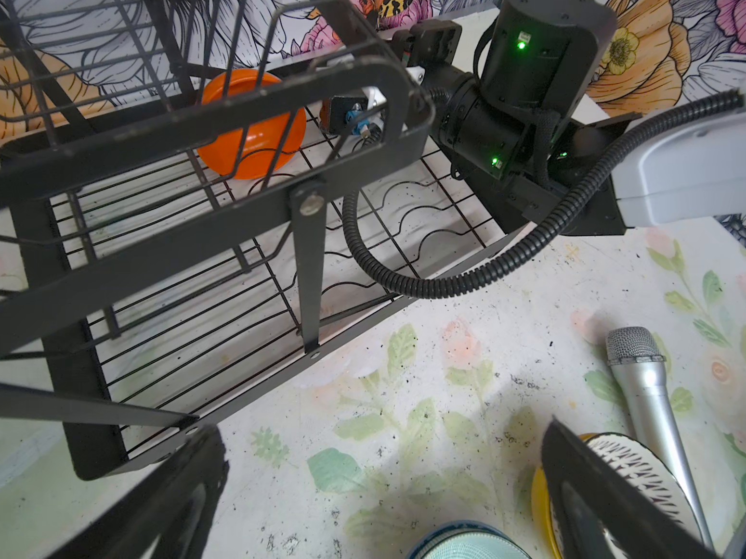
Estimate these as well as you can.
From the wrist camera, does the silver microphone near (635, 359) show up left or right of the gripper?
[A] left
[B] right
B
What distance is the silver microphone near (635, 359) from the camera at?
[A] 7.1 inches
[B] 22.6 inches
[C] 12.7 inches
C
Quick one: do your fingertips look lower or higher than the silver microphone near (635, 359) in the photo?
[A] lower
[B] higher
A
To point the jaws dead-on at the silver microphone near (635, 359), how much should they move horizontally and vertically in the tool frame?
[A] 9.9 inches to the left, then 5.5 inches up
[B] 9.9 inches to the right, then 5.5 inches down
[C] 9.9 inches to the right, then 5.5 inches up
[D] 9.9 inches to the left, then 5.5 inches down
B
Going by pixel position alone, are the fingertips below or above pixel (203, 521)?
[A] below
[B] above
B
